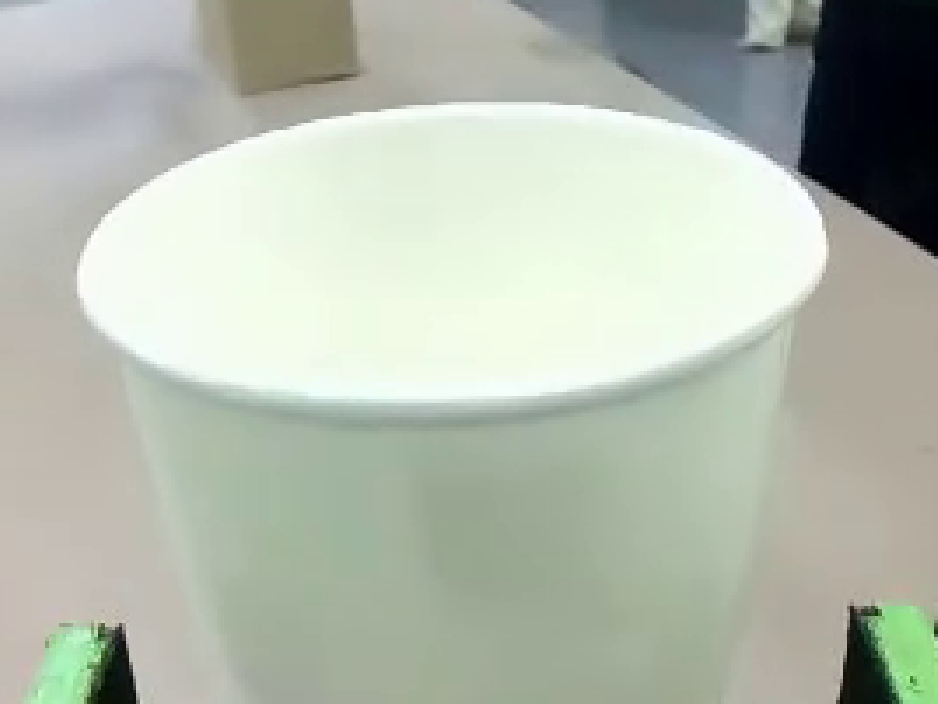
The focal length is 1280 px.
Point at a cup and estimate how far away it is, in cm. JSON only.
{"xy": [456, 544], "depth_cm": 12.3}
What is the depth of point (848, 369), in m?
0.437
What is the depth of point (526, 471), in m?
0.119
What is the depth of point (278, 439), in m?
0.121
